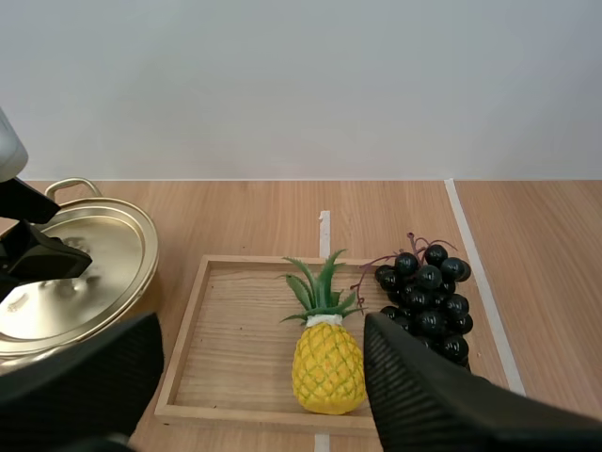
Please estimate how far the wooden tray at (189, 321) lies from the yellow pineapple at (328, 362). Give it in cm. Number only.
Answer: 14.5
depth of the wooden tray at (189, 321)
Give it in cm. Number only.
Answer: 33.8
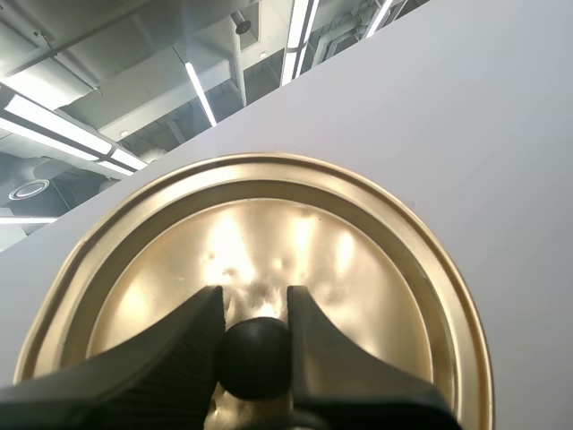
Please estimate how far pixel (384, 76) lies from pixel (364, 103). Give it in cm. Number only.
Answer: 3.7
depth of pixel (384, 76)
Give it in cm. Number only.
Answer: 31.7
